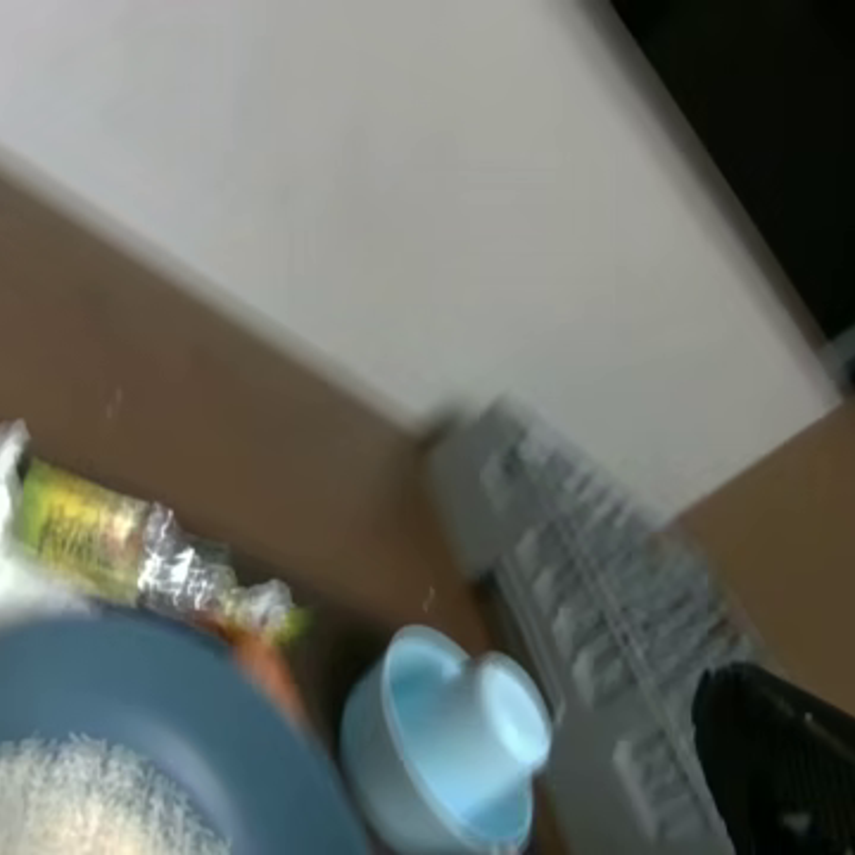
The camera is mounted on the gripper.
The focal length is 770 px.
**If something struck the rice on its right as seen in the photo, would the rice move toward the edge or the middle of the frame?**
the edge

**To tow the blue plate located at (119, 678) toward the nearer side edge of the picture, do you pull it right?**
no

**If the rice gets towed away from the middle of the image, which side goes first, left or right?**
left

